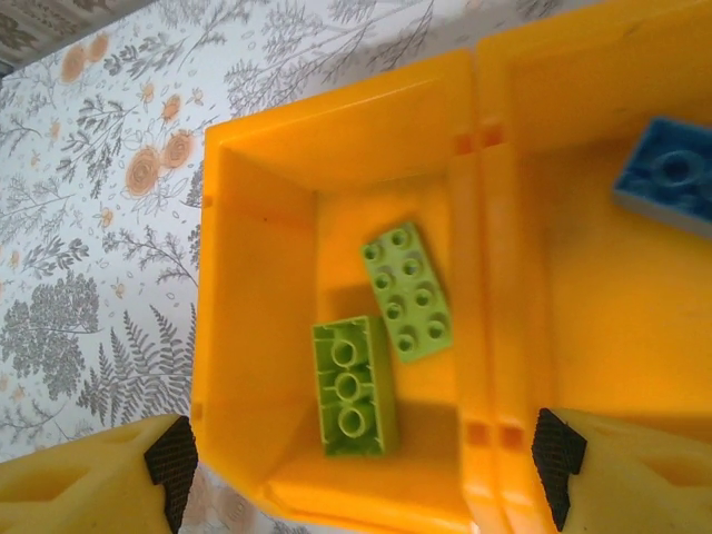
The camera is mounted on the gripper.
> Exchanging the blue brick near (663,184) with the lime green brick near (404,280), does the lime green brick near (404,280) travel toward the image's left or right side?
right
> If the blue brick near (663,184) is dragged toward the lime green brick near (404,280), which side of the blue brick near (663,184) leads, right or left?
left
